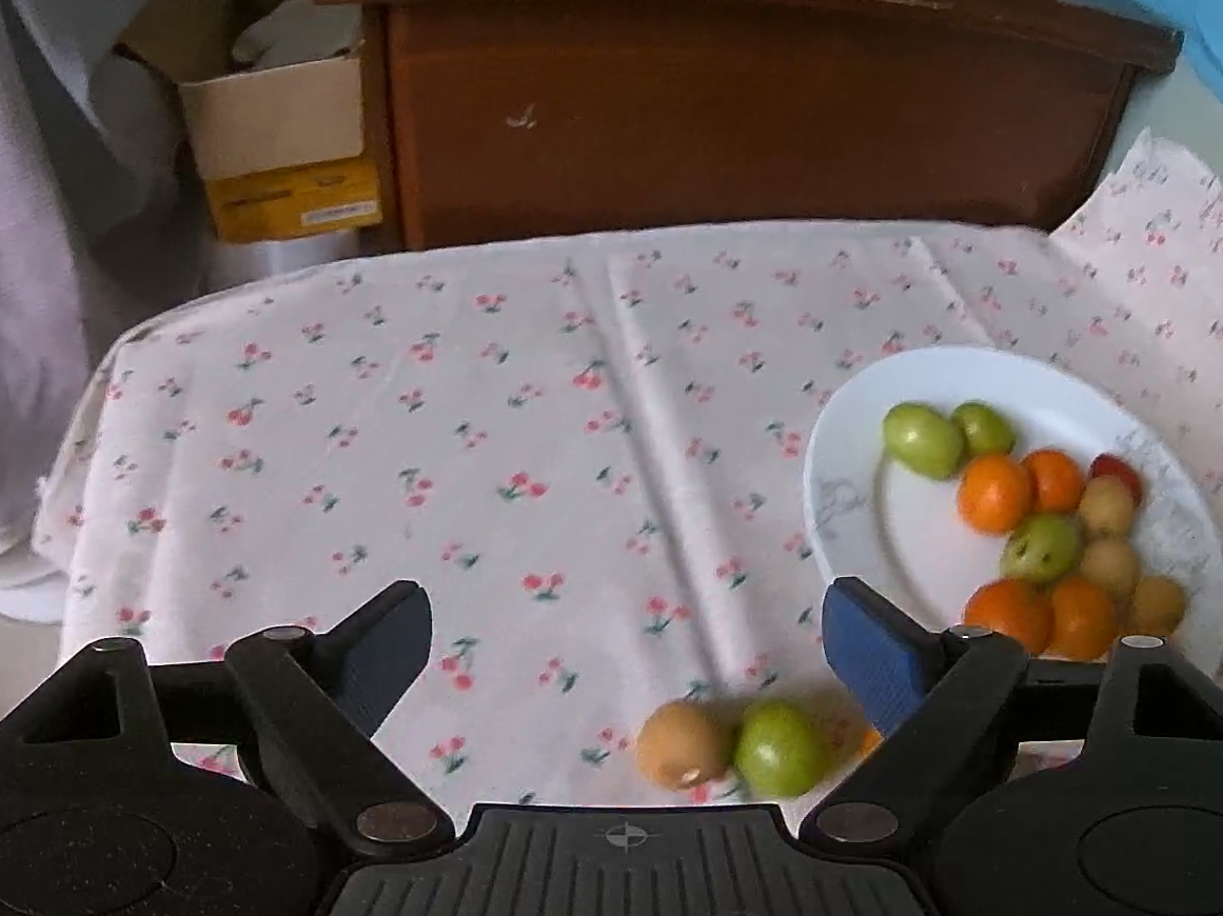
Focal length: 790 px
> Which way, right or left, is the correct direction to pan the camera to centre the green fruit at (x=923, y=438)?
Right.
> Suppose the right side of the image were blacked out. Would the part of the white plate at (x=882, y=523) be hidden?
Yes.
